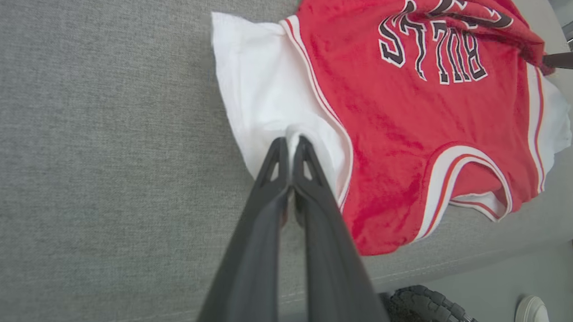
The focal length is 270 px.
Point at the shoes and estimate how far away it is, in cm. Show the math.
Position in the image: (531, 318)
Opposite edges: (514, 316), (548, 316)
Span in pixels = 548 - 514 = 34 px
Real span ≈ 9.5 cm
Distance = focal length × real span / span in pixels = 270 × 9.5 / 34 = 75.4 cm
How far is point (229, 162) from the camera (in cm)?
16.6
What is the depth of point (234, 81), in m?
0.152
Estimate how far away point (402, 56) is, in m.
0.233
